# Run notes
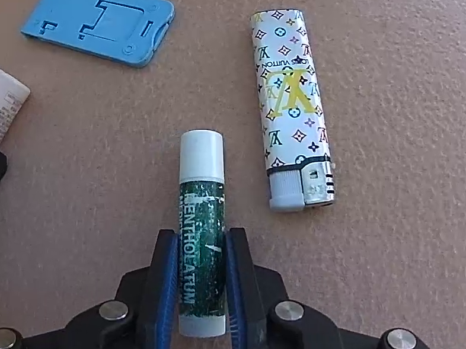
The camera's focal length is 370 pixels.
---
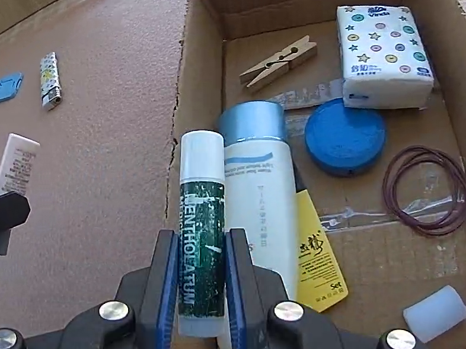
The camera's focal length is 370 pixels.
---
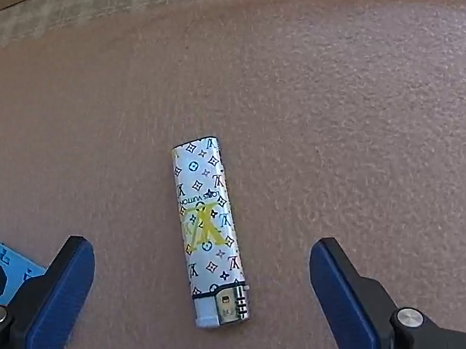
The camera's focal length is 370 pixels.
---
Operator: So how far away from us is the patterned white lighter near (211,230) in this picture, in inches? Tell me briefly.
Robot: Roughly 5.8 inches from the viewpoint.
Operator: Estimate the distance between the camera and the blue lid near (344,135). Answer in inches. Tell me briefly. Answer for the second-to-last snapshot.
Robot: 8.0 inches or so.
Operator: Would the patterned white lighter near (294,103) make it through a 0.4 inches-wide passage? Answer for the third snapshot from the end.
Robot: nope
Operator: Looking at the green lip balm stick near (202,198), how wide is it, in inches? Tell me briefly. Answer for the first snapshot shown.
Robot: Best guess: 0.6 inches.
